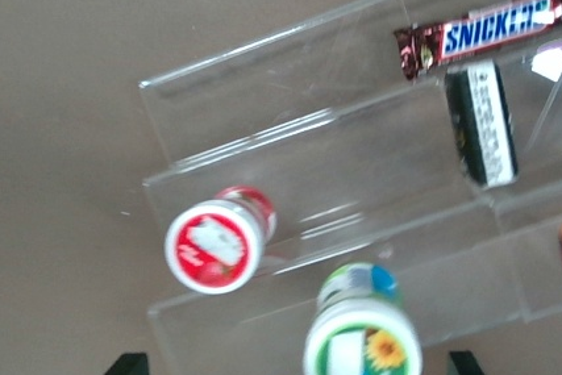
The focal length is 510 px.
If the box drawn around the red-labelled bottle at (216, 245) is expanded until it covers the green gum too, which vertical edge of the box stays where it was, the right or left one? left
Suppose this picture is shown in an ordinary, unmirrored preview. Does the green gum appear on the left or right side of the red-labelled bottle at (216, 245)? right
